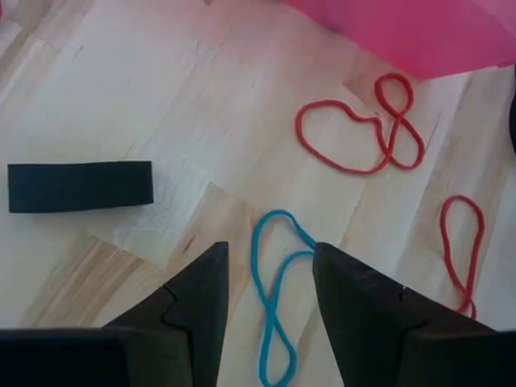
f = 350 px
- To push the black strip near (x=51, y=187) out of the shot without it ever being centred, should the camera turn right or left?
- right
- If this photo were printed and then turned round through a full circle, which side would the black strip be on, right or left?
- left
- As a diptych made by cutting this image in two, which panel omits the part of the pink bin near (x=440, y=38), left or right?
- left
